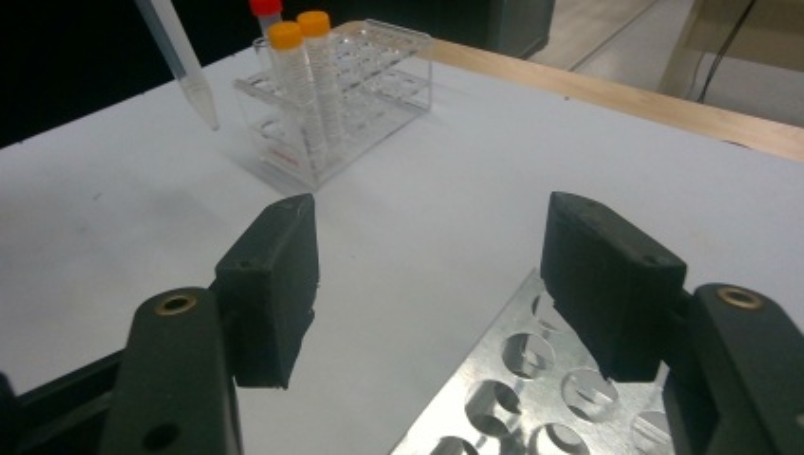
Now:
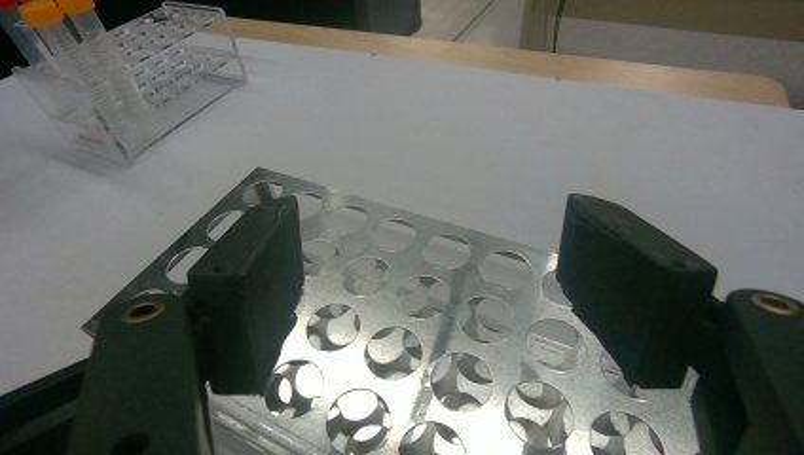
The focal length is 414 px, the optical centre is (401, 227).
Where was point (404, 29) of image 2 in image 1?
[530, 46]
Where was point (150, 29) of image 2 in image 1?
[358, 49]
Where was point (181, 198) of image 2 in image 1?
[373, 240]
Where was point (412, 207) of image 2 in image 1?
hidden
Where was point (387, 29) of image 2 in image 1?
[514, 45]
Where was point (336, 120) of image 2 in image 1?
[535, 175]
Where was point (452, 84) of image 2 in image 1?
[669, 151]
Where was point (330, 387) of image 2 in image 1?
out of view
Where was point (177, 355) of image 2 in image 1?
on the gripper
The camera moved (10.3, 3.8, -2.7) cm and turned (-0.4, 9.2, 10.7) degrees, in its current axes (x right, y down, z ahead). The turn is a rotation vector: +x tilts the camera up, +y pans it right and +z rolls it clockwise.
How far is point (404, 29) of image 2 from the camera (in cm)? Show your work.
Same point in image 1: (530, 46)
Lens distortion: small
Without the rotation = (530, 46) rotated by (0.4, -9.2, -10.7) degrees = (426, 34)
Disparity in x = 426 − 404 = 22 px
Pixels from centre = 426 − 401 = 25 px
Depth = (focal length × move right − pixels from centre × move ahead) ÷ disparity = (414 × 10.3 − 25 × (-2.7)) ÷ 22 = (4264.2 − (-67.5)) ÷ 22 = 4331.7 ÷ 22 = 196.9 cm
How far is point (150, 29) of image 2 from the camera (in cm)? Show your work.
Same point in image 1: (358, 49)
Lens distortion: small
Without the rotation = (358, 49) rotated by (0.4, -9.2, -10.7) degrees = (255, 57)
Disparity in x = 255 − 150 = 105 px
Pixels from centre = 255 − 401 = -146 px
Depth = (focal length × move right − pixels from centre × move ahead) ÷ disparity = (414 × 10.3 − (-146) × (-2.7)) ÷ 105 = (4264.2 − 394.2) ÷ 105 = 3870 ÷ 105 = 36.9 cm
